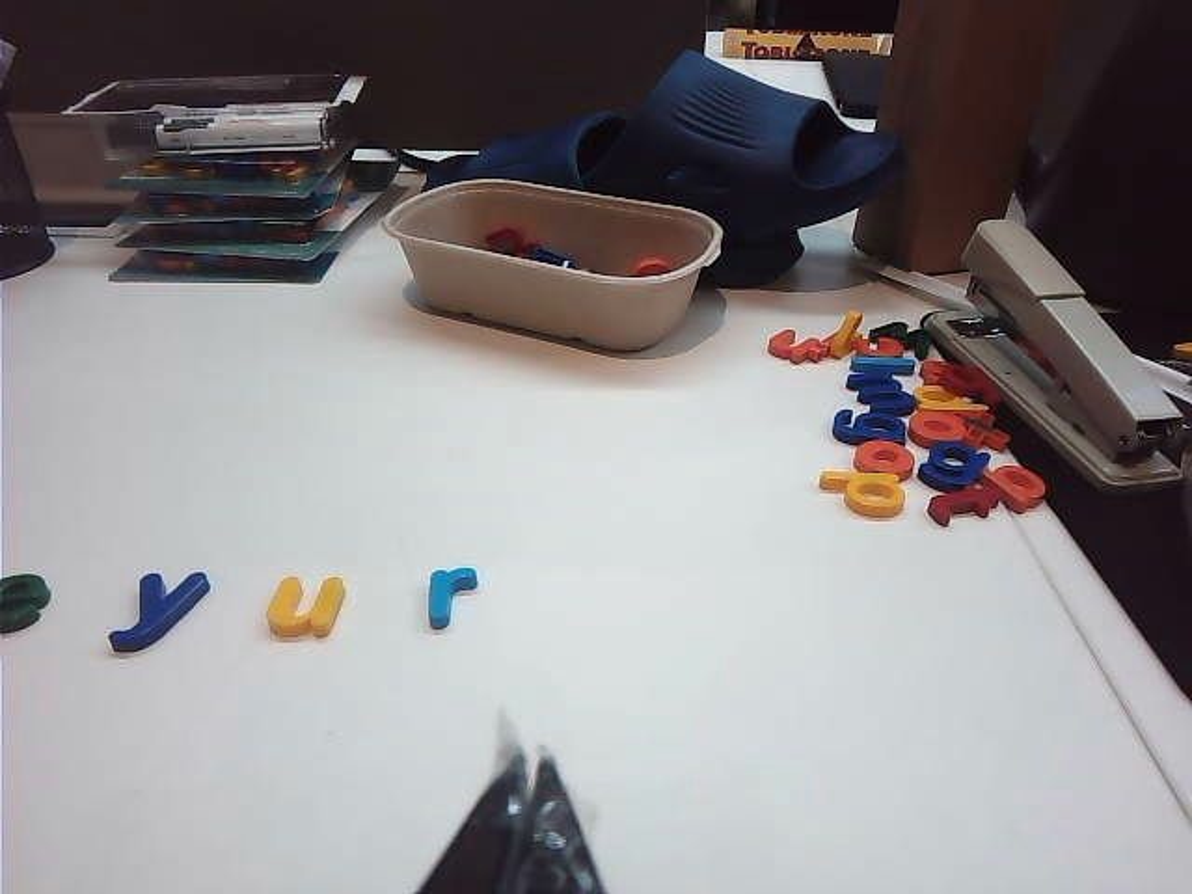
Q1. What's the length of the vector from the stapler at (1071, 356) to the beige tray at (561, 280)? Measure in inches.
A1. About 9.3 inches apart.

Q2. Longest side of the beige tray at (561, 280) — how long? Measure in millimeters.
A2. Around 168 millimeters, longest side.

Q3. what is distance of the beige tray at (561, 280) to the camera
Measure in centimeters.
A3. Estimated at 42.8 centimeters.

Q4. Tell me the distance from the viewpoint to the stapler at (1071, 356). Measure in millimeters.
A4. It's 374 millimeters away.

